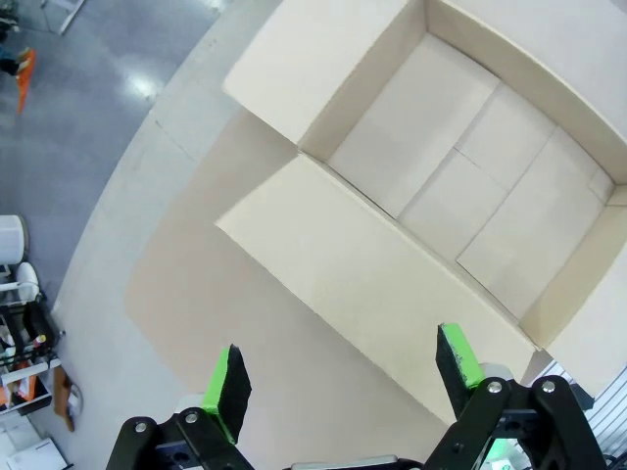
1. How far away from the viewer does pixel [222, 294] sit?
546 mm
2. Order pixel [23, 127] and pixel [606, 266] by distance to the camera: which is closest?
pixel [606, 266]
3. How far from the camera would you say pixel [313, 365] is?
505 mm
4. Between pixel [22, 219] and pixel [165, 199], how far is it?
1643 mm
